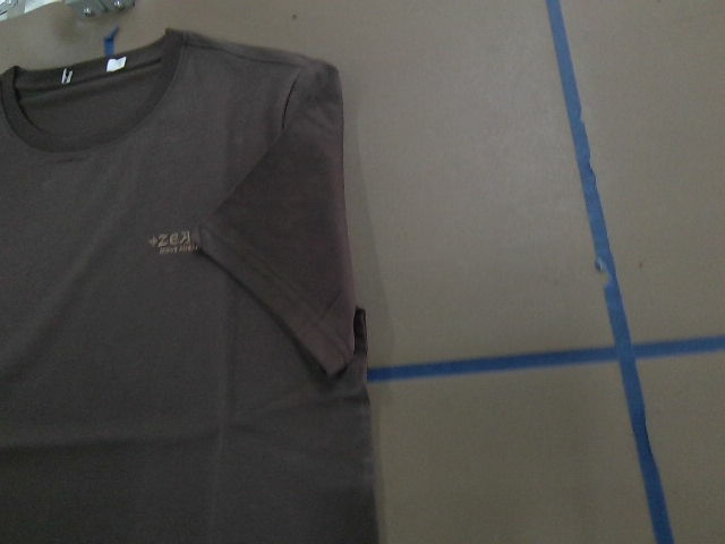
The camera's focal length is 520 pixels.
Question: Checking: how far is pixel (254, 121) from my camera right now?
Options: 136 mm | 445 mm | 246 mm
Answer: 445 mm

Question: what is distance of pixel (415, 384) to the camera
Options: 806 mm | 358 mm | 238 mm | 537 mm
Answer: 358 mm

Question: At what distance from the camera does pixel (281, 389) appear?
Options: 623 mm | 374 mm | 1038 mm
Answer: 374 mm

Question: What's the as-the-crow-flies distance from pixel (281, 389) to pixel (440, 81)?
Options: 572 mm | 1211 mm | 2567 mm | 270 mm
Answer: 270 mm

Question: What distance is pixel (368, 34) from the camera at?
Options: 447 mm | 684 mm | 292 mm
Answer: 447 mm

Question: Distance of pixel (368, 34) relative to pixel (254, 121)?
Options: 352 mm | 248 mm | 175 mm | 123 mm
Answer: 123 mm

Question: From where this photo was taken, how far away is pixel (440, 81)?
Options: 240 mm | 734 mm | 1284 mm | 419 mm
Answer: 419 mm

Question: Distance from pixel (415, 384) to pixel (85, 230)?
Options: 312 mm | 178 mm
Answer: 312 mm

